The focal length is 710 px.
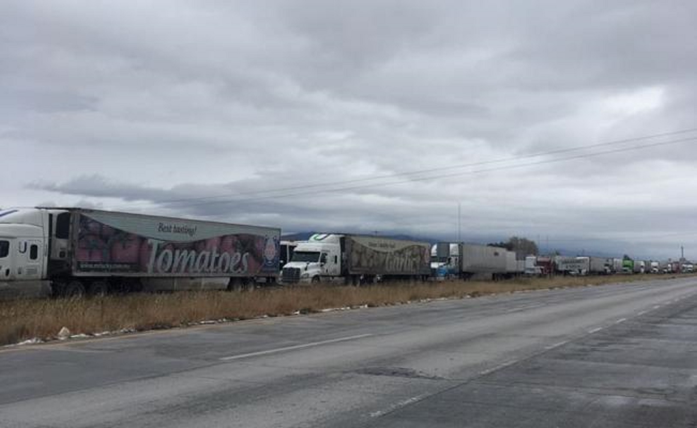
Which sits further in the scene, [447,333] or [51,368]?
[447,333]

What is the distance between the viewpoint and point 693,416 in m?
7.79

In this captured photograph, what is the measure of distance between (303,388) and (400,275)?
142 feet

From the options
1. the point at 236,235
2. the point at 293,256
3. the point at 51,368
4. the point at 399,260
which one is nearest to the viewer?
the point at 51,368

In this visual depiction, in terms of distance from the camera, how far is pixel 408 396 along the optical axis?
8641 mm

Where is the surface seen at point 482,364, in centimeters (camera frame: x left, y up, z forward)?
(-216, -242, 1148)

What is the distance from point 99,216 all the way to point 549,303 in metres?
19.5

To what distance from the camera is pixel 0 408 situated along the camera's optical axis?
7691 millimetres

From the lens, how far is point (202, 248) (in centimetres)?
3194

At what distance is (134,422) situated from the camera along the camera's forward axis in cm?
703

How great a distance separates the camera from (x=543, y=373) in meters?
10.7

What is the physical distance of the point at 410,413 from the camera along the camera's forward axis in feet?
25.2

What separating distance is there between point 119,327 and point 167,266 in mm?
13348

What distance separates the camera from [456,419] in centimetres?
745

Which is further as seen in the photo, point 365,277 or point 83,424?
point 365,277

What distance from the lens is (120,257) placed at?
27.5 m

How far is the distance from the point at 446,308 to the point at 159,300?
11592 mm

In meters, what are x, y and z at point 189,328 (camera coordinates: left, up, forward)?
(3.97, -2.86, 17.81)

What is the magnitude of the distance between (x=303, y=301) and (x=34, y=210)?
9.92 m

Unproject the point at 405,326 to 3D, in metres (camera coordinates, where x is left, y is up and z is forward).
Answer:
(-1.53, -3.00, 19.06)

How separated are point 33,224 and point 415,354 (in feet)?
55.5

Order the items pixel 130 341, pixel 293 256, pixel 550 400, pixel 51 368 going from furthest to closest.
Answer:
pixel 293 256 > pixel 130 341 > pixel 51 368 > pixel 550 400
